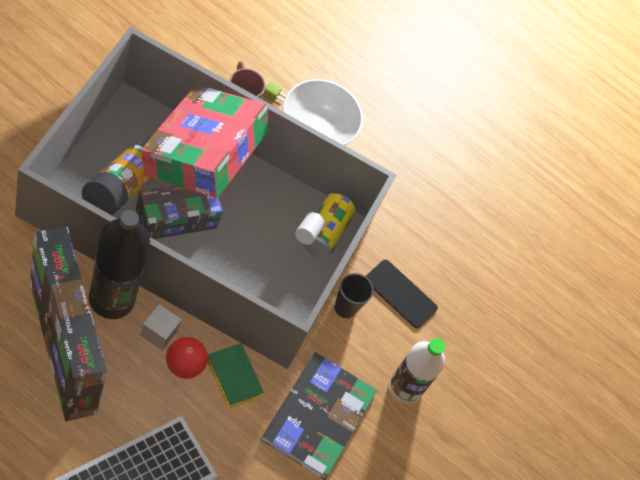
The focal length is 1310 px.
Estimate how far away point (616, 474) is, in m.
2.540
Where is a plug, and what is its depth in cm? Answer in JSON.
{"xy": [273, 92], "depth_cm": 275.1}
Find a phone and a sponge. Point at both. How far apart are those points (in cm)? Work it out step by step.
Phone: at (401, 293), depth ≈ 261.2 cm
Sponge: at (235, 376), depth ≈ 242.2 cm
Offset across the image ≈ 35.2 cm
Depth offset = 261.2 − 242.2 = 19.0 cm
Total distance = √(offset across the image² + depth offset²) = √(35.2² + 19.0²) = 40.0 cm
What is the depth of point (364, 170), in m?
2.566
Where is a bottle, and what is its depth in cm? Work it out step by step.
Pixel: (417, 371)
Edge pixels: (404, 358), (433, 380)
Size in the image = √((433 − 404)² + (380 − 358)²) = 36 px
Actual size ≈ 6.8 cm
Depth = focal length × actual size ÷ size in the image = 1310 × 6.8 ÷ 36 = 247.4 cm
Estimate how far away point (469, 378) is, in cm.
256.5
